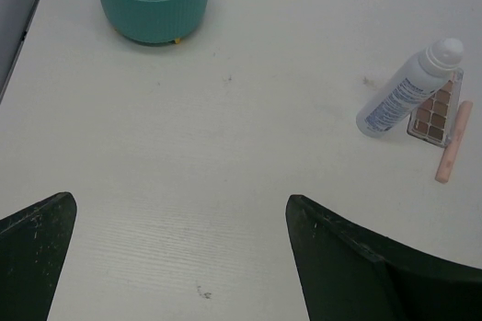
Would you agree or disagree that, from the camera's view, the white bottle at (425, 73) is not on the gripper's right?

disagree

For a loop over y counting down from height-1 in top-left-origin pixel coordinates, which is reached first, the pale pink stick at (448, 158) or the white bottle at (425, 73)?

the pale pink stick

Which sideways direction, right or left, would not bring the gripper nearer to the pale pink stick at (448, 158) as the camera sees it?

left

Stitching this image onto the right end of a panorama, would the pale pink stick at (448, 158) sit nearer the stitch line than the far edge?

no

